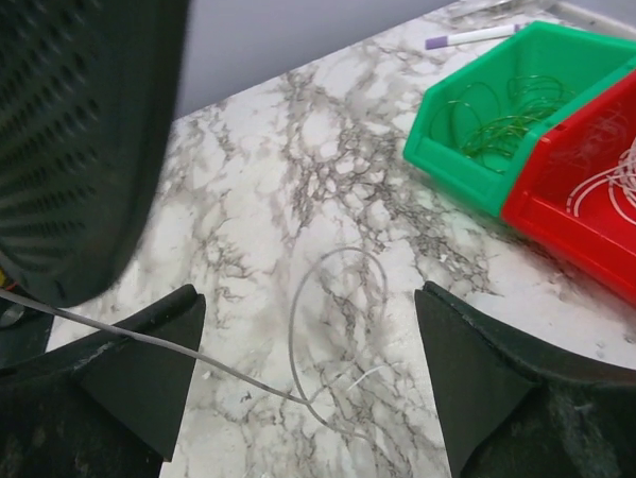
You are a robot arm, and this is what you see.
Operator: camera to the point at 412,102 distance pls
Robot: approximately 51.7 centimeters
Operator: Estimate, in the real 3D scene, the distance from the point at 443,41 to the point at 179,397.
Robot: approximately 60.4 centimeters
Operator: Guess how far the point at 179,397 is from the lens.
Robot: approximately 12.6 centimeters
Operator: the depth at the point at 443,41?
Robot: approximately 58.3 centimeters
